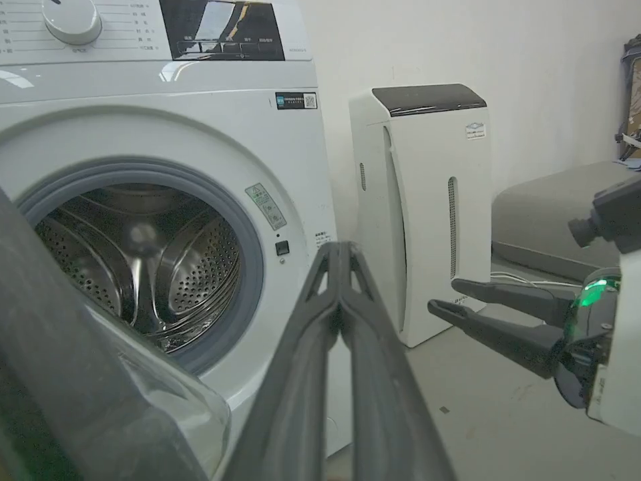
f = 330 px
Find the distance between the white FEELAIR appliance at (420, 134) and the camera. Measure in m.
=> About 0.801 meters
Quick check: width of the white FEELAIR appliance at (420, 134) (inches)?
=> About 15.6 inches
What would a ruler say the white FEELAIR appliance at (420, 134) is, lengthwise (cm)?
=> About 72.6 centimeters
